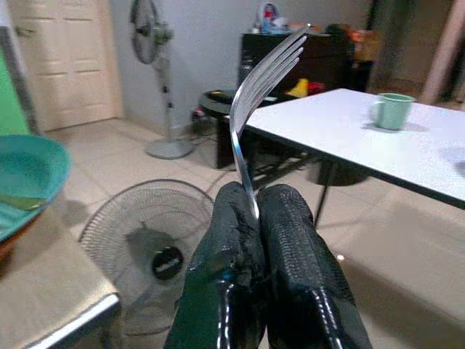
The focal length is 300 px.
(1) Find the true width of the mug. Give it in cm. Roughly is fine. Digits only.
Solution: 8
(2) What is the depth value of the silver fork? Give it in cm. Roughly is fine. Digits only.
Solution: 12
